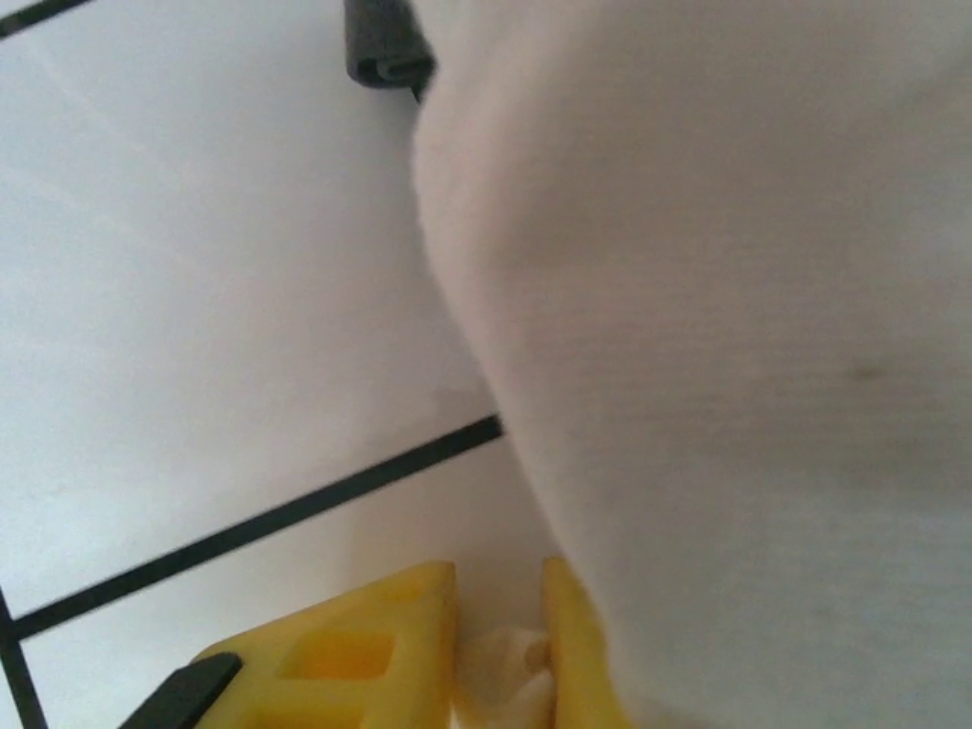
* **fingertips → the white cloth at (696, 208):** 0.066 m.
